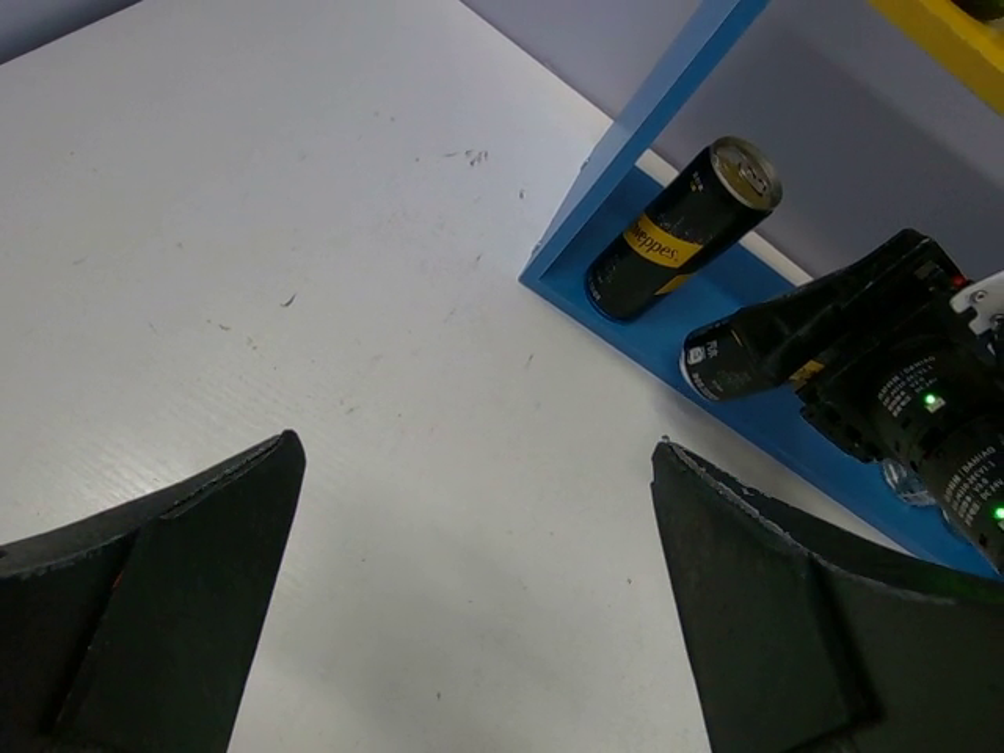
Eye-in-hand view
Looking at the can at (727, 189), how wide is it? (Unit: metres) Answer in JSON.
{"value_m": 0.053}
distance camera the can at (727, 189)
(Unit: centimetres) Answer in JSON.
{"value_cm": 35.3}
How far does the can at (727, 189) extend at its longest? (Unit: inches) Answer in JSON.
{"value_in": 5.8}
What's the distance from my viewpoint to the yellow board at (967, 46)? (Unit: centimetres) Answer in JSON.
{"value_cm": 26.2}
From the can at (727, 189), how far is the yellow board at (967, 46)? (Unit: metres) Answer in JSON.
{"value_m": 0.119}
